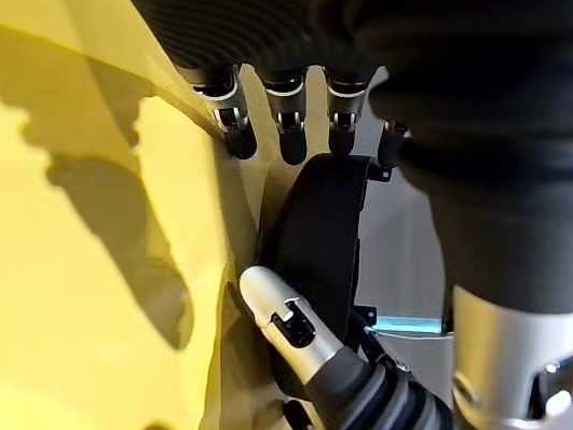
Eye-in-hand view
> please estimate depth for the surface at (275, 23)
7.6 centimetres
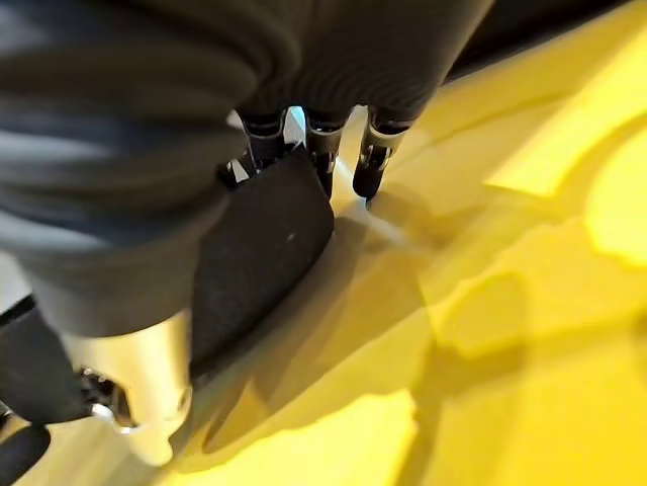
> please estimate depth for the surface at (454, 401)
8.0 centimetres
